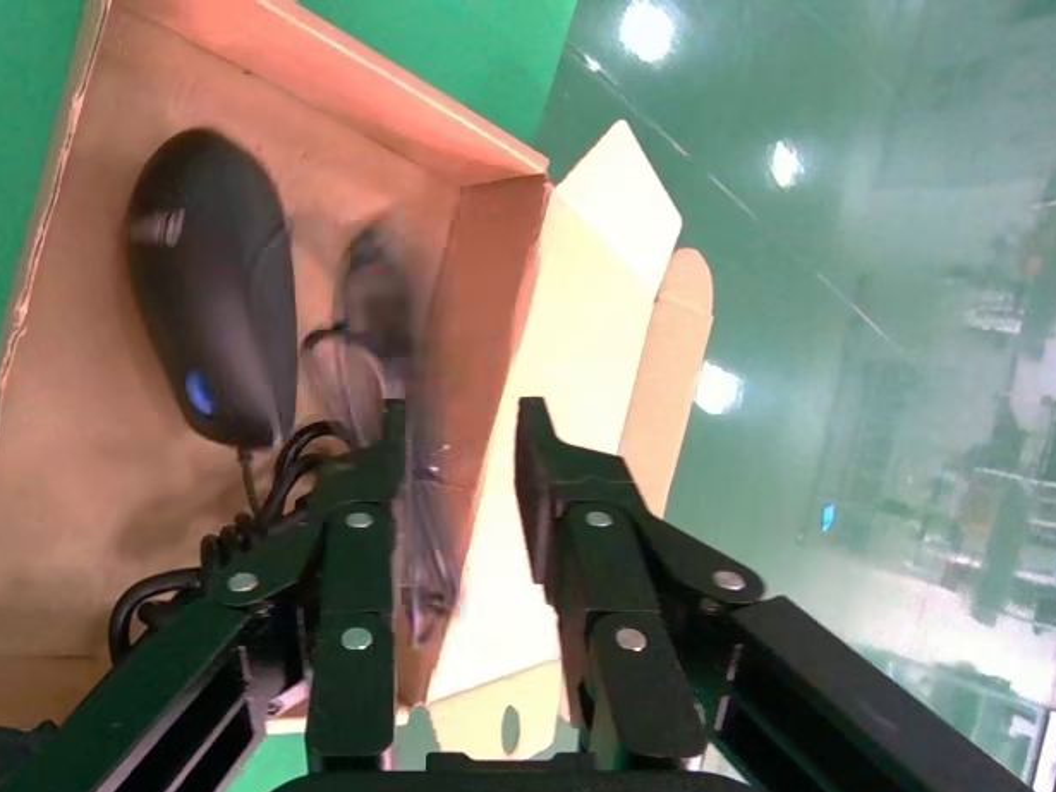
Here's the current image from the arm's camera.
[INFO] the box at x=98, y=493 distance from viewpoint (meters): 0.257
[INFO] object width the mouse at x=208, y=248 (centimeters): 5.2
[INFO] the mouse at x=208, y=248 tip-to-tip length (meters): 0.103
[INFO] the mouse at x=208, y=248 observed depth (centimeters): 23.3
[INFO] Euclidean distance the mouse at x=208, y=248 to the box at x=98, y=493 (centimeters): 9.4
